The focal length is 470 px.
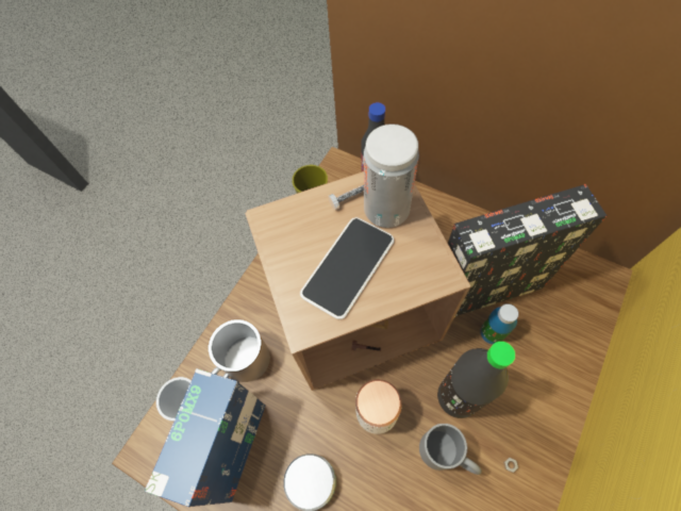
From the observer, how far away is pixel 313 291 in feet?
2.15

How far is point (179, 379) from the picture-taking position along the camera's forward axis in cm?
79.1

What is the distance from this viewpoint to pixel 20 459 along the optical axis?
1498 millimetres

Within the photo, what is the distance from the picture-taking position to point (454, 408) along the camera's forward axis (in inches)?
30.29

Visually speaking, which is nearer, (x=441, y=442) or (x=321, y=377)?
(x=441, y=442)

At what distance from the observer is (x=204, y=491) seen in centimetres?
63.8

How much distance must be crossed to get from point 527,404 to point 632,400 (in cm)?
18.6

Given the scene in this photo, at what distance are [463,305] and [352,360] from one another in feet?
0.75

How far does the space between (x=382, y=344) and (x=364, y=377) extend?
0.07 meters

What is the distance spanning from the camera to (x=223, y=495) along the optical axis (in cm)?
73.2

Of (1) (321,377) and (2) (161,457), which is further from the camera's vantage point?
(1) (321,377)

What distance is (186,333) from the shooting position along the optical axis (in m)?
1.66

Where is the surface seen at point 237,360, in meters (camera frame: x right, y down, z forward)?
(-0.195, 0.199, 0.889)

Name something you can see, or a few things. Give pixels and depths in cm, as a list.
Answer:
- can (378, 406): 73.9 cm
- jar (389, 175): 58.2 cm
- box (521, 245): 68.0 cm
- bottle (499, 324): 80.8 cm

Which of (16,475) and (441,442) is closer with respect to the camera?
(441,442)

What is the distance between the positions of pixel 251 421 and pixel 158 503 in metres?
0.89

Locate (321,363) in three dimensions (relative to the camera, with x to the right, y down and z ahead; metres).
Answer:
(-0.035, 0.203, 0.877)

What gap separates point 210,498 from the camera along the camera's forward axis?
2.193ft
